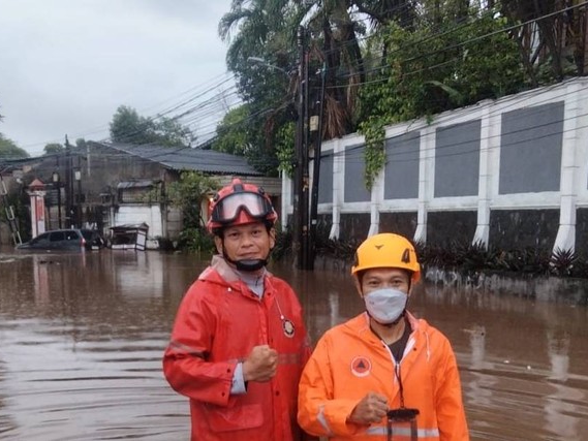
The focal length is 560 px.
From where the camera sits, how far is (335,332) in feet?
6.83

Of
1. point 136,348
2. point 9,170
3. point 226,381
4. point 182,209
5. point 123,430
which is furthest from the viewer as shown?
point 9,170

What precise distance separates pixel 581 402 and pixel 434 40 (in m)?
11.1

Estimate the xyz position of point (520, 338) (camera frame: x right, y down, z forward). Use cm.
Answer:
(300, 156, 744)

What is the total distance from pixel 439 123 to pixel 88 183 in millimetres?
21522

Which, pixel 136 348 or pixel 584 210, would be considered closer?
pixel 136 348

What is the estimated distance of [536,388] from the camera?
17.4ft

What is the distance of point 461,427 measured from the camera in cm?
196

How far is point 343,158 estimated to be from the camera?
1773 centimetres

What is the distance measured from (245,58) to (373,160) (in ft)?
27.2

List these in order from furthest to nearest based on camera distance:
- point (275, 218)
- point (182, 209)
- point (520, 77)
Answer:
1. point (182, 209)
2. point (520, 77)
3. point (275, 218)

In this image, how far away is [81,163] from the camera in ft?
98.8

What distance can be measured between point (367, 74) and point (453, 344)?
13076 millimetres

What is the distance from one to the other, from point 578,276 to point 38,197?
2634 cm

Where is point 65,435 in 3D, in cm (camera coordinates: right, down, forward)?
(-172, 162, 421)

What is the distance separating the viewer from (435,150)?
14.0m

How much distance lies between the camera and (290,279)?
14.4 m

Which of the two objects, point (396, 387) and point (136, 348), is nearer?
point (396, 387)

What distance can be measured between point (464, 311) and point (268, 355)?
832 cm

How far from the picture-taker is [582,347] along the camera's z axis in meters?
6.95

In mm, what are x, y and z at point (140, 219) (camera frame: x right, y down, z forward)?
(-7290, -49, 26513)

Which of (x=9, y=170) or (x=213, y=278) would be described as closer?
(x=213, y=278)

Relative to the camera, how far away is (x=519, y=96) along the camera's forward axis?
1162cm
